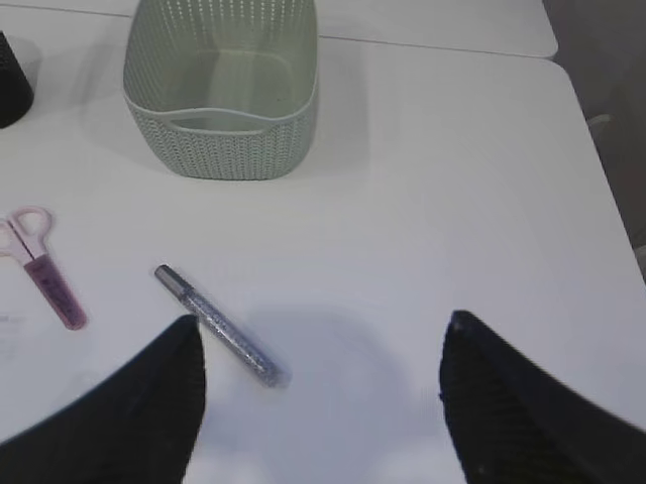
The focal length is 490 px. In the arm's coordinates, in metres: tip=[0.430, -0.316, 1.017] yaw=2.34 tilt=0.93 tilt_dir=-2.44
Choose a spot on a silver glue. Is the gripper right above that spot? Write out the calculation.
Silver glue: pixel (217, 325)
Spot straight below the gripper: (279, 437)
Offset right in the picture ≈ -0.048 m
Offset up in the picture ≈ 0.076 m
Picture right, in the arm's axes = (cos(yaw), sin(yaw)) = (cos(2.34), sin(2.34)) = (-0.696, 0.718)
Picture up, in the arm's axes = (-sin(yaw), cos(yaw)) = (-0.718, -0.696)
Move = offset right · picture right + offset up · picture up = -0.048 · (-0.696, 0.718) + 0.076 · (-0.718, -0.696) = (-0.021, -0.087) m
Target = tip + move = (0.430, -0.316) + (-0.021, -0.087) = (0.409, -0.403) m
Distance to move = √((-0.021)² + (-0.087)²) = 0.089 m
Lined up (within 0.02 m)? 0.089 ≥ 0.02, so no
